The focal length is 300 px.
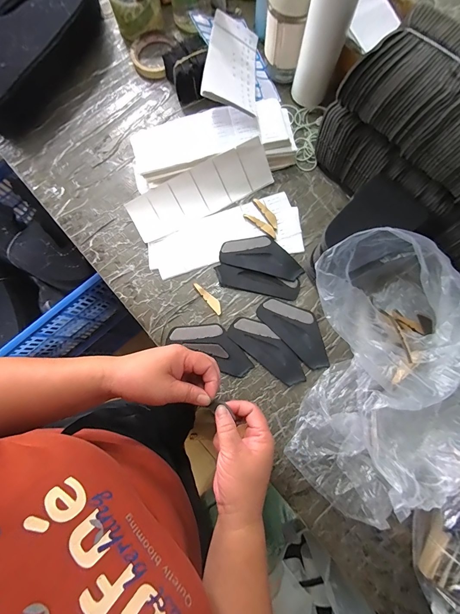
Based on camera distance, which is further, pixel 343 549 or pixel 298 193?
pixel 298 193

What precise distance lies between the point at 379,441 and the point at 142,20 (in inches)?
32.48

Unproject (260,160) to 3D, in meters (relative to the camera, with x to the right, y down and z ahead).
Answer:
(0.052, -0.248, 0.509)

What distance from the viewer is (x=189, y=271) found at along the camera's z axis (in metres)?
0.51

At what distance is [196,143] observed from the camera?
50.2 cm

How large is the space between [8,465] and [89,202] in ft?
1.49

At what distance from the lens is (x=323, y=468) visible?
44.3cm

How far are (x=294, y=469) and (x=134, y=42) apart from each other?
0.81 meters

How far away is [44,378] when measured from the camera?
0.32 metres

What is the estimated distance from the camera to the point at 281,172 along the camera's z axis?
0.54 m

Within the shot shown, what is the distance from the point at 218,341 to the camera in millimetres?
487

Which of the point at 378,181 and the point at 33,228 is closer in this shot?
the point at 378,181

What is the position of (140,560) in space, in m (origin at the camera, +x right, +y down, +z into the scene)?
(-0.065, 0.184, 0.218)

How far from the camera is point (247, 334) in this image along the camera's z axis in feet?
1.60

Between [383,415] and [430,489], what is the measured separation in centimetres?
10.0

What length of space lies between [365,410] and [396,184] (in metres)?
0.33

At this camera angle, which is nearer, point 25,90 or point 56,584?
point 56,584

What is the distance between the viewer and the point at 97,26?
0.57m

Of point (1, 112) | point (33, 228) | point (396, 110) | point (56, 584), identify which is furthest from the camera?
point (33, 228)

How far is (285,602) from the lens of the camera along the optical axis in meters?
0.63

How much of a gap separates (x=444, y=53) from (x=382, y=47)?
7.7 cm

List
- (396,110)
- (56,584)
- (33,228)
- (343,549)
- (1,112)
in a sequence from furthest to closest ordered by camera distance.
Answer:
1. (33,228)
2. (1,112)
3. (343,549)
4. (396,110)
5. (56,584)

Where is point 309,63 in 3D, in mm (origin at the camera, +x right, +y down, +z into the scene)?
(132, -404, 499)
